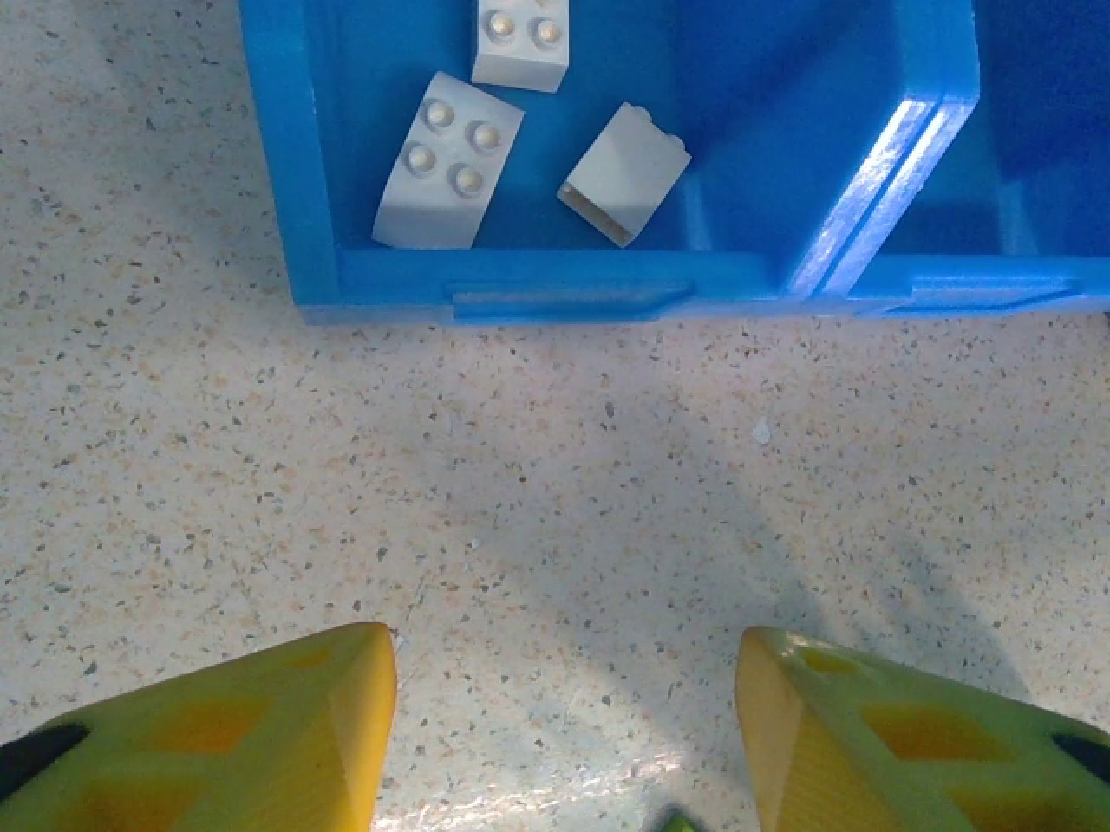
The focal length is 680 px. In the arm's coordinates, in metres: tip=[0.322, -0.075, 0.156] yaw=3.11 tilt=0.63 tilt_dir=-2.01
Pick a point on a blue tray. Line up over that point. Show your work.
Blue tray: pixel (816, 111)
Where the gripper would land: (449, 553)
Gap right in the picture ≈ 0.090 m
Gap up in the picture ≈ 0.128 m
Picture right, in the arm's axes = (cos(yaw), sin(yaw)) = (cos(3.11), sin(3.11)) = (-1.000, 0.032)
Picture up, in the arm's axes = (-sin(yaw), cos(yaw)) = (-0.032, -1.000)
Move = gap right · picture right + gap up · picture up = 0.090 · (-1.000, 0.032) + 0.128 · (-0.032, -1.000) = (-0.094, -0.125) m
Goal = tip + move = (0.322, -0.075) + (-0.094, -0.125) = (0.228, -0.200) m
Distance to move = √((-0.094)² + (-0.125)²) = 0.156 m
Already lined up (within 0.02 m)? 0.156 ≥ 0.02, so no
